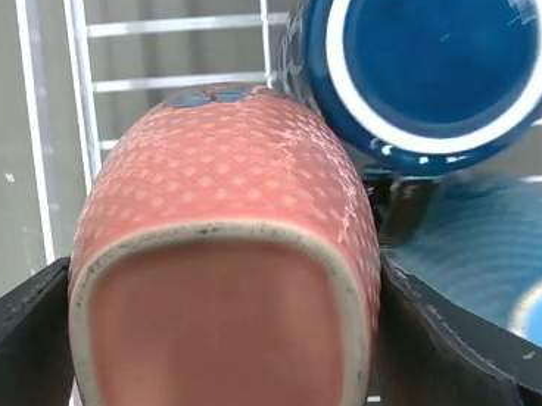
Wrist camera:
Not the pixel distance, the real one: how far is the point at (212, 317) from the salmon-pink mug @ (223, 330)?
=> Roughly 0.3 cm
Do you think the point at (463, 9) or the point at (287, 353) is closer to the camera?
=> The point at (287, 353)
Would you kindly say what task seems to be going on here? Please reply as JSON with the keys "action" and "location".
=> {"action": "picking up or placing a piece of crockery", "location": "white wire rack"}
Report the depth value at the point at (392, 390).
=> Roughly 12.5 cm
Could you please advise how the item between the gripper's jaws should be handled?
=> Gently but firmly, without knocking it
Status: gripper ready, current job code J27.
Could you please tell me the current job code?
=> J27
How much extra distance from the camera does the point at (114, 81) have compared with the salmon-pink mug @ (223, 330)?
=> Roughly 19.9 cm
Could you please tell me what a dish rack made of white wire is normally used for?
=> Holding dishes while they dry
